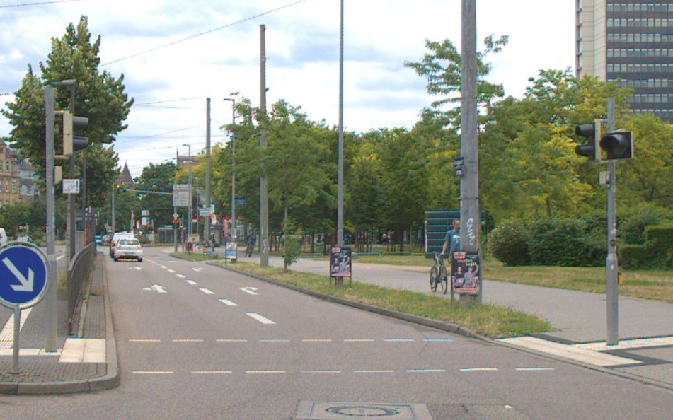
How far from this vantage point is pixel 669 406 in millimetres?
11157

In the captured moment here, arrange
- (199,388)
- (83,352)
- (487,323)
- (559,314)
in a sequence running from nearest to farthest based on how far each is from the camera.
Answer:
1. (199,388)
2. (83,352)
3. (487,323)
4. (559,314)

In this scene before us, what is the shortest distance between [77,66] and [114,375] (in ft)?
57.3

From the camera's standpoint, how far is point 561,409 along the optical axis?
1092 cm

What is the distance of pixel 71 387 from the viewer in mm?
11365

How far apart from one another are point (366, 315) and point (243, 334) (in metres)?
5.66

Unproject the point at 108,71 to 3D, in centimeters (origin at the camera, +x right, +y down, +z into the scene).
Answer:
(-572, -332, 2842)

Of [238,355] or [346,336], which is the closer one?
[238,355]

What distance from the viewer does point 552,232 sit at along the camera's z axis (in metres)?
51.5

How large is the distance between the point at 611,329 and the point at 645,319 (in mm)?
3368

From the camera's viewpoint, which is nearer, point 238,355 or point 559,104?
point 238,355

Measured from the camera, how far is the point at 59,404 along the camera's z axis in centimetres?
1056

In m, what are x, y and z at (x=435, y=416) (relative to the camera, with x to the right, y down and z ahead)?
(0.90, 1.78, 10.41)

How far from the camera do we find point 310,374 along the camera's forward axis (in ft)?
44.4

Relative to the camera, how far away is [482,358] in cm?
1533

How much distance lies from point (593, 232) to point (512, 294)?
25566 mm

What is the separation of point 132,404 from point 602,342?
28.5 feet

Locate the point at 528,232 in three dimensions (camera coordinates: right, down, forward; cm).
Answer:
(861, 100, 5205)

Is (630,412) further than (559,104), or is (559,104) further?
(559,104)

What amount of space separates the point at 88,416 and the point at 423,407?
320cm

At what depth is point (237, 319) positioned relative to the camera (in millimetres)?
21559

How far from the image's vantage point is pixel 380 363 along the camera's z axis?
14.6 meters

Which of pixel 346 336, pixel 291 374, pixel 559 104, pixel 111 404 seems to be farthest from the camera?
pixel 559 104
